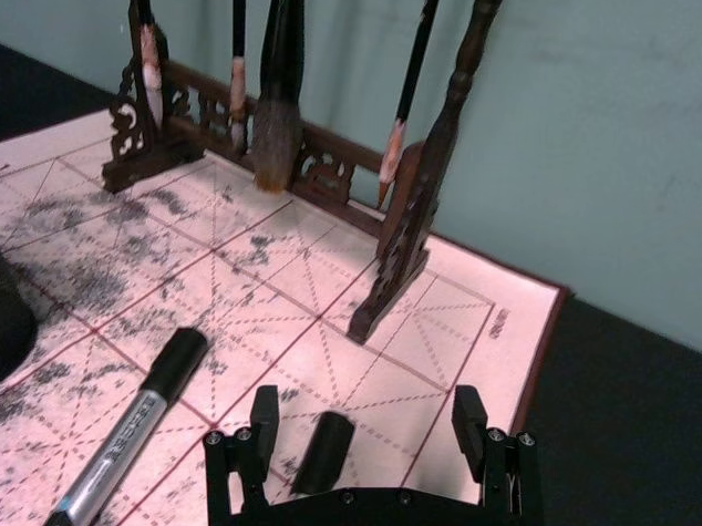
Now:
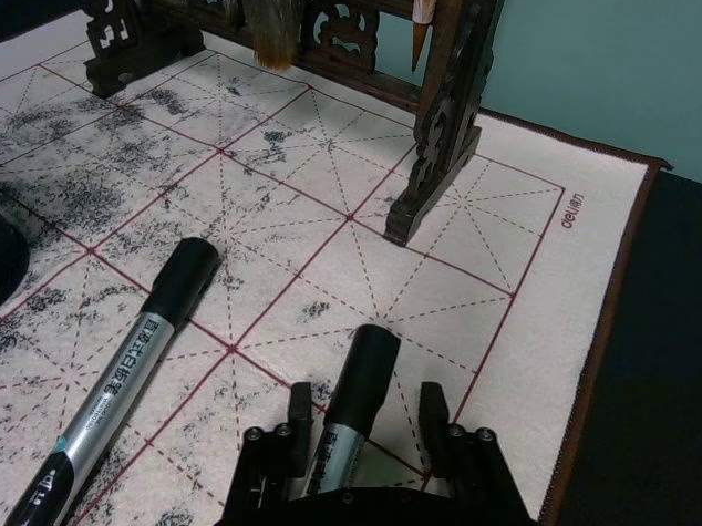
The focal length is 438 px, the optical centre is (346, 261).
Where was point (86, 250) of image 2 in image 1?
[91, 330]
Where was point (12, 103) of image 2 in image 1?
[31, 191]
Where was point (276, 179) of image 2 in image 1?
[259, 280]
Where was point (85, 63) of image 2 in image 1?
[103, 164]
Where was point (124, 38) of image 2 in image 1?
[140, 147]
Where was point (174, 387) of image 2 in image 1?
[161, 457]
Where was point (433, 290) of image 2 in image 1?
[384, 384]
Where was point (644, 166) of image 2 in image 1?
[556, 290]
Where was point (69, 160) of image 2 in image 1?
[80, 247]
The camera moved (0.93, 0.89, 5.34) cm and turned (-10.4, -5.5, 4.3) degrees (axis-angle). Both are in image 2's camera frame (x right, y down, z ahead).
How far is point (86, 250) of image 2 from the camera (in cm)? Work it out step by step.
Same point in image 1: (91, 330)
Lens distortion: small
Without the rotation = (91, 330) rotated by (10.4, 5.5, -4.3) degrees = (150, 265)
Shift in x = 150 - 86 = 64 px
Pixels from centre = 150 - 346 = -196 px
Depth = (focal length * move right - pixels from centre * move ahead) / shift = (438 * 0.93 - (-196) * 5.34) / 64 = (407.34 - (-1046.64)) / 64 = 1453.98 / 64 = 22.7 cm
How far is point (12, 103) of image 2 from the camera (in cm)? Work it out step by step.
Same point in image 1: (31, 191)
Lens distortion: small
Without the rotation = (31, 191) rotated by (10.4, 5.5, -4.3) degrees = (73, 136)
Shift in x = 73 - 12 = 61 px
Pixels from centre = 73 - 346 = -273 px
Depth = (focal length * move right - pixels from centre * move ahead) / shift = (438 * 0.93 - (-273) * 5.34) / 61 = (407.34 - (-1457.82)) / 61 = 1865.16 / 61 = 30.6 cm
